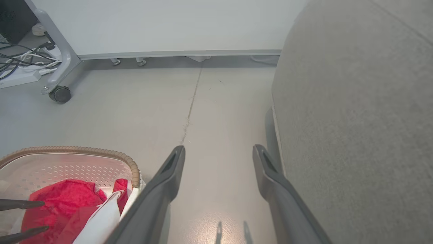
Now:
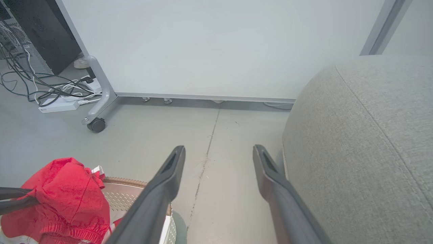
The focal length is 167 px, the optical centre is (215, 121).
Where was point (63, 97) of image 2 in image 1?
[22, 67]
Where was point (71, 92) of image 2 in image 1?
[31, 61]
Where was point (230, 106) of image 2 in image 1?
[213, 64]
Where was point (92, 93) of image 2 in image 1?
[54, 61]
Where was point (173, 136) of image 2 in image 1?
[149, 101]
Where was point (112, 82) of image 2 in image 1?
[72, 42]
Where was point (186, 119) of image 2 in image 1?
[164, 81]
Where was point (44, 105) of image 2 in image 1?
[1, 78]
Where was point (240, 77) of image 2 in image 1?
[221, 26]
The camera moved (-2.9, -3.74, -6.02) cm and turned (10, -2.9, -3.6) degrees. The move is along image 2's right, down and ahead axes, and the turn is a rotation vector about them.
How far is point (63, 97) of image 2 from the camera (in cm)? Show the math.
In image 1: (22, 67)
Lens distortion: too large to triangulate
Depth by eye ≈ 82.9 cm
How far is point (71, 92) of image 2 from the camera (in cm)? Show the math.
In image 1: (31, 61)
Lens distortion: too large to triangulate
Depth by eye ≈ 87.1 cm
